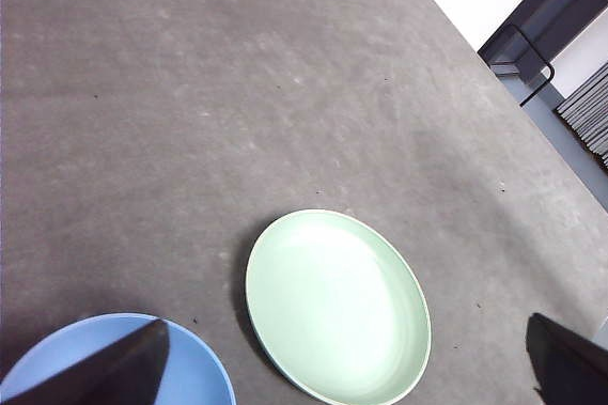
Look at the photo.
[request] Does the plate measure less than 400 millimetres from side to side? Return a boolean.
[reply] True
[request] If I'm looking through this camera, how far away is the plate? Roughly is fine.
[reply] About 470 millimetres
